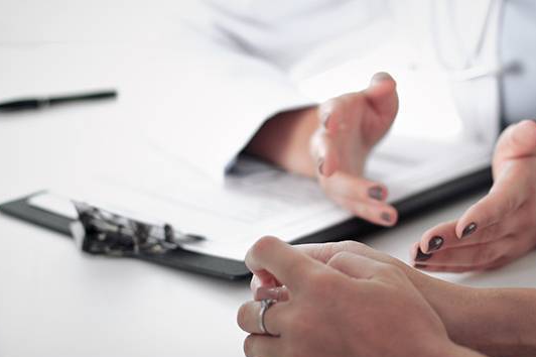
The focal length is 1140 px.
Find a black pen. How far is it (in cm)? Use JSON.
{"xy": [47, 101], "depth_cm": 102.2}
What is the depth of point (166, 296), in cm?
69.6
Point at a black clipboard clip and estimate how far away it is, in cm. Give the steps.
Position in the image: (123, 233)
Edges: (70, 226), (204, 239)
Span in the image = sqrt((204 - 70)^2 + (239 - 226)^2) = 135 px
True span: about 8.8 cm
Depth = focal length * true span / span in the image = 1140 * 8.8 / 135 = 74.3 cm
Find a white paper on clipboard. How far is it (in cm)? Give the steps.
Position in the image: (258, 194)
Edges: (35, 207), (488, 163)
Span in the image = sqrt((488 - 35)^2 + (207 - 163)^2) = 455 px
True span: about 33.1 cm
Depth = focal length * true span / span in the image = 1140 * 33.1 / 455 = 82.9 cm
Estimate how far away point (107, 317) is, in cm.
67.2
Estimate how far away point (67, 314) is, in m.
0.675
